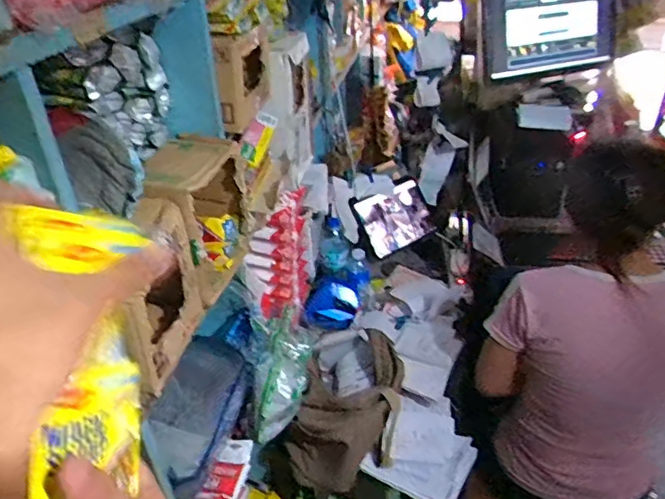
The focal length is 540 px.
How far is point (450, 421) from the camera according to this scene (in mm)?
1133

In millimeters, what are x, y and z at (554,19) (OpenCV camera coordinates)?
(507, -524, 1241)

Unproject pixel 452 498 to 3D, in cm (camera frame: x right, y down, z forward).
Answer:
(22.4, 46.5, 101.8)

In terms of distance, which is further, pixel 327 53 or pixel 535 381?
pixel 327 53

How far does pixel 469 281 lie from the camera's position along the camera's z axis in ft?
4.80

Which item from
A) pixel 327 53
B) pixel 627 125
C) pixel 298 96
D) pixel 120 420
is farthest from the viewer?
pixel 627 125

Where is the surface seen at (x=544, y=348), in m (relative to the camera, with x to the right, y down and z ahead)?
(0.393, 0.183, 1.008)

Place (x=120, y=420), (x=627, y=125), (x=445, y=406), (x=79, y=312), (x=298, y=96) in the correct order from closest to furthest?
(x=79, y=312), (x=120, y=420), (x=298, y=96), (x=445, y=406), (x=627, y=125)

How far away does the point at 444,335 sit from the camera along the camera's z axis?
1313 mm

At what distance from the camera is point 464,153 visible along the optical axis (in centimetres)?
156.0

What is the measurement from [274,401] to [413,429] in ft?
1.16

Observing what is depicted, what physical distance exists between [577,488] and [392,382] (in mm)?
438

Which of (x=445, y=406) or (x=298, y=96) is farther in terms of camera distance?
(x=445, y=406)

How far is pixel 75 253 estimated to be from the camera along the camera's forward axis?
0.947 feet

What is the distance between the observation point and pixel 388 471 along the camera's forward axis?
41.50 inches

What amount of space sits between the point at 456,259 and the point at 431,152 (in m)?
0.35

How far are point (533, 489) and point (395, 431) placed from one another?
1.044 feet

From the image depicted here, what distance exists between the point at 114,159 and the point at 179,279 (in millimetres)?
159

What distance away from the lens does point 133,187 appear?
0.63 metres

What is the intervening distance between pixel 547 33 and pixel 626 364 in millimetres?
769

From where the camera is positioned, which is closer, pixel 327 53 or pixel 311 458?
pixel 311 458

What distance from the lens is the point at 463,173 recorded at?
1632 mm

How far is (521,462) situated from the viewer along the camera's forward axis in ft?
3.71
